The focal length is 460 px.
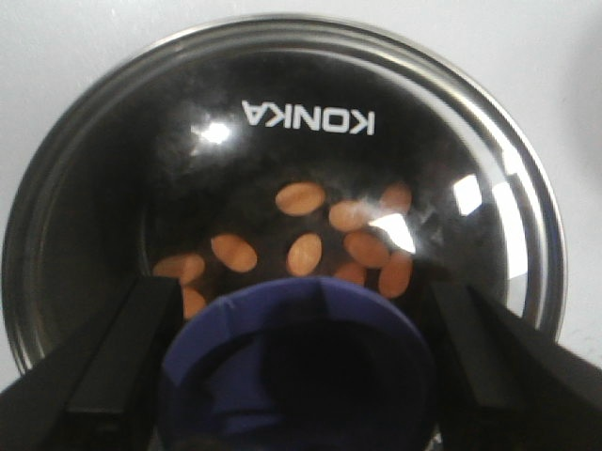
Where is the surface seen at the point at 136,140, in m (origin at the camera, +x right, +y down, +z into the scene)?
(-0.081, -0.032, 0.228)

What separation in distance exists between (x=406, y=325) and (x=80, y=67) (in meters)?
0.223

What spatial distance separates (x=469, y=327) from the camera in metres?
0.095

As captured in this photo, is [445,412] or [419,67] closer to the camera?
[445,412]

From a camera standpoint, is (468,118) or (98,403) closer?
(98,403)

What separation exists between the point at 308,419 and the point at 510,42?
231mm

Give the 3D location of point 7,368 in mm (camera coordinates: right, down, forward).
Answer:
(-162, 90, 255)

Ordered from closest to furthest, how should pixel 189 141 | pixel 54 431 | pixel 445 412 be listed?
pixel 54 431 → pixel 445 412 → pixel 189 141

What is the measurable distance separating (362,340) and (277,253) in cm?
15.1

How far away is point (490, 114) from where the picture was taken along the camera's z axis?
235mm

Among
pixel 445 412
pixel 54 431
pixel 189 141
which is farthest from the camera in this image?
pixel 189 141

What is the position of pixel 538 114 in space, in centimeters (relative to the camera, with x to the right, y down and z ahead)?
(13.0, -5.0, 25.5)

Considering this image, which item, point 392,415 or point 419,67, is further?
point 419,67

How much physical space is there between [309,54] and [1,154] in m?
0.171

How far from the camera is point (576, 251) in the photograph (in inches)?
10.36

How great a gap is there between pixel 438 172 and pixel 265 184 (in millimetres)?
91

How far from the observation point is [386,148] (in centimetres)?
24.1

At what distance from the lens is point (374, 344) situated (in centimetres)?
9.9

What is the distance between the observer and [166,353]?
89 millimetres

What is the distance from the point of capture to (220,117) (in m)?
0.232

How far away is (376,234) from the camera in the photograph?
0.249 meters

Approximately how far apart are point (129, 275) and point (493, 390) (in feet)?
0.633

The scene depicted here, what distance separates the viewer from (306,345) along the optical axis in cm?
9.9
